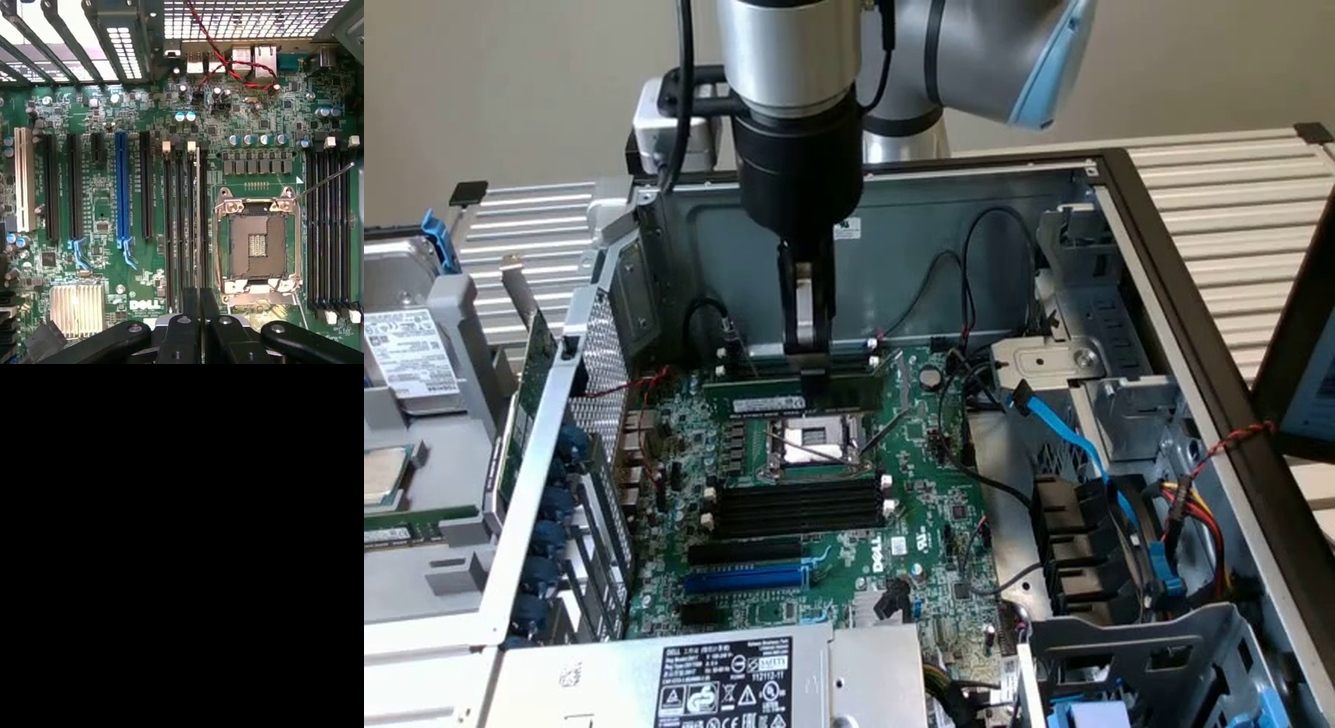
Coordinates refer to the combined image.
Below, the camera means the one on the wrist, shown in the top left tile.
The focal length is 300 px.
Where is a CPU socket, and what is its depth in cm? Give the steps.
Pixel: (259, 247)
Opposite edges: (256, 198), (258, 299)
Apparent span = sqrt((258 - 256)**2 + (299 - 198)**2) = 101 px
Physical span ~ 8.7 cm
Distance from the camera = focal length * physical span / apparent span = 300 * 8.7 / 101 = 25.8 cm
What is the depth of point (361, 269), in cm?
26.0
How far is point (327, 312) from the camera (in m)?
0.248
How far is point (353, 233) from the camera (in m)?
0.262
